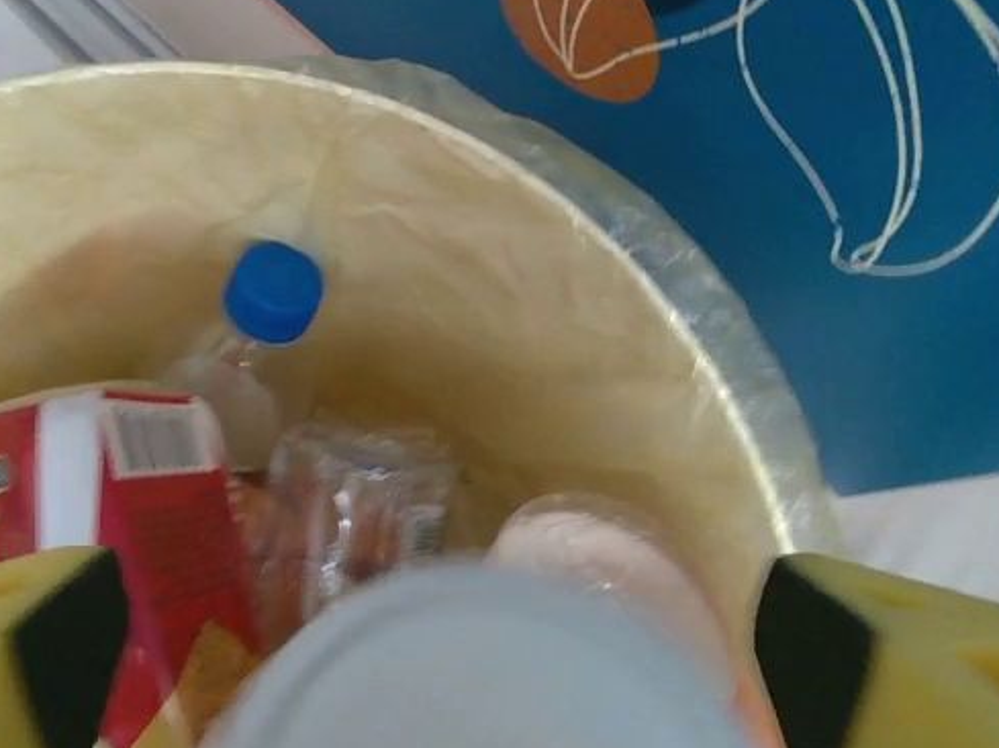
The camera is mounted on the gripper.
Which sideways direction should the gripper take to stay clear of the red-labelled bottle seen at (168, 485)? Right.
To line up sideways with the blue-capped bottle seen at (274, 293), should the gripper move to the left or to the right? Left.
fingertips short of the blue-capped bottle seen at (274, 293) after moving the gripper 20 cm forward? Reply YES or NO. NO.
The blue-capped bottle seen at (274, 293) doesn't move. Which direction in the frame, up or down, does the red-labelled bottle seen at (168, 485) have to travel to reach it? Up.
